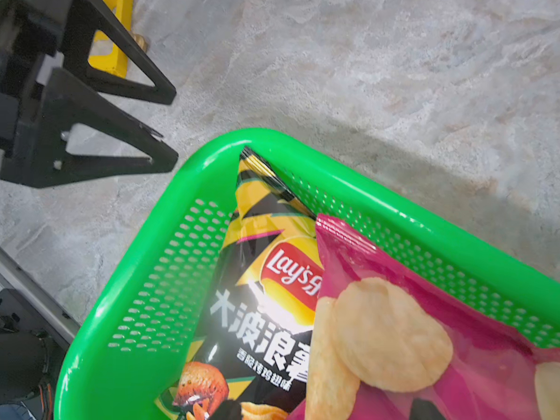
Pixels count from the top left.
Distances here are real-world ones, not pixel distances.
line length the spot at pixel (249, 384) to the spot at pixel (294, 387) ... 3 centimeters
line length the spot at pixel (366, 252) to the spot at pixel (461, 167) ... 17 centimeters
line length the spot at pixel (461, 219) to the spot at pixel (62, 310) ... 46 centimeters
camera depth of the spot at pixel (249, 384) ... 21 centimeters
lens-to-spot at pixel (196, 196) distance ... 27 centimeters
